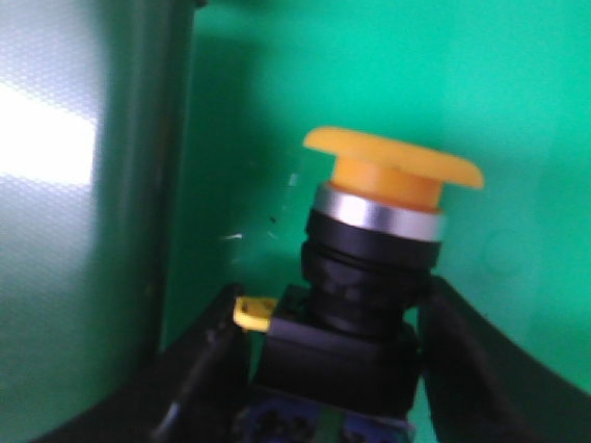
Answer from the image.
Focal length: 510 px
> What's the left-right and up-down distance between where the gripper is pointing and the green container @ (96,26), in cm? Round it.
left by 4, up by 6
